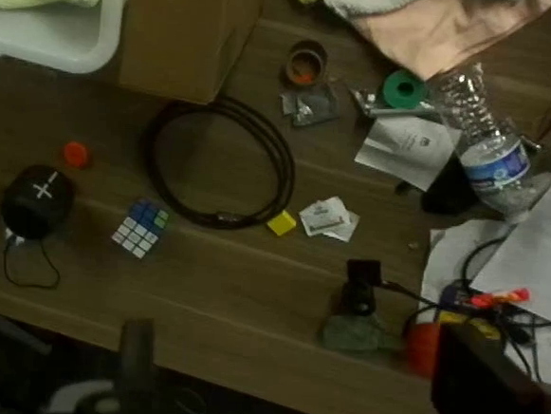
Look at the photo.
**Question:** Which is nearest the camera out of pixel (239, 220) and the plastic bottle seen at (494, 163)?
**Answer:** The plastic bottle seen at (494, 163)

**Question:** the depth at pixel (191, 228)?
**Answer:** 1049 millimetres

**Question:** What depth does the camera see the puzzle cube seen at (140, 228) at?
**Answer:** 1015 millimetres

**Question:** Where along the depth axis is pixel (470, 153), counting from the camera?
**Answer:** 860 millimetres

